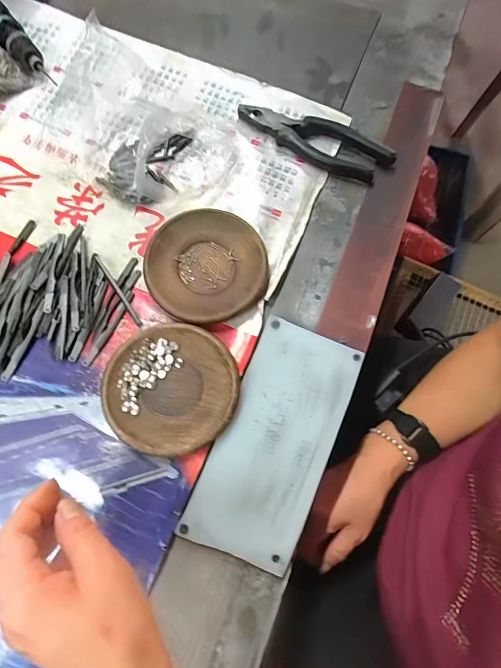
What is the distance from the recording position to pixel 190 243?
0.365 m

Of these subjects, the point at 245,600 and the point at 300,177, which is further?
the point at 300,177

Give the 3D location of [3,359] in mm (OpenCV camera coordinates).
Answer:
(-221, 23, 332)

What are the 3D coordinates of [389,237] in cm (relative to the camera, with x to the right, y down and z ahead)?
(14.2, -9.9, 38.1)

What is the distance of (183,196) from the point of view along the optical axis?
0.381 m

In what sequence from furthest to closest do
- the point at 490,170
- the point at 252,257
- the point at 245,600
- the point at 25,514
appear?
1. the point at 490,170
2. the point at 252,257
3. the point at 245,600
4. the point at 25,514

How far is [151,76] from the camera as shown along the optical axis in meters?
0.422

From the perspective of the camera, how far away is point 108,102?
1.348ft

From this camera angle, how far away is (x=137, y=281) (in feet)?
1.179

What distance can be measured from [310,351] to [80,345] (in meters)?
0.211

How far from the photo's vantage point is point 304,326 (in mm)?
349

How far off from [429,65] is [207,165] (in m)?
0.301

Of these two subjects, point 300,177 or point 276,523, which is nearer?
point 276,523

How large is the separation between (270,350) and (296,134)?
0.234m

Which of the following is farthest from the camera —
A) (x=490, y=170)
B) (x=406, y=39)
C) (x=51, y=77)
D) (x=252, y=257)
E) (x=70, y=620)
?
(x=490, y=170)

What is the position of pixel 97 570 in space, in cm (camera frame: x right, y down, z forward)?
(-8.7, 13.4, 21.1)

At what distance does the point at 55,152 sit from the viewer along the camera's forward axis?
39.4cm

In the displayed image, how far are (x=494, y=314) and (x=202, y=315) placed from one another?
0.661 metres

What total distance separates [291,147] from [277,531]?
14.70 inches

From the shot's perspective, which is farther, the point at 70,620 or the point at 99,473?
the point at 99,473

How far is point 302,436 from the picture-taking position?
32.2cm

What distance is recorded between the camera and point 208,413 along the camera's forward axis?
319 mm

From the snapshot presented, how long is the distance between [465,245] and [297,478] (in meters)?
1.080
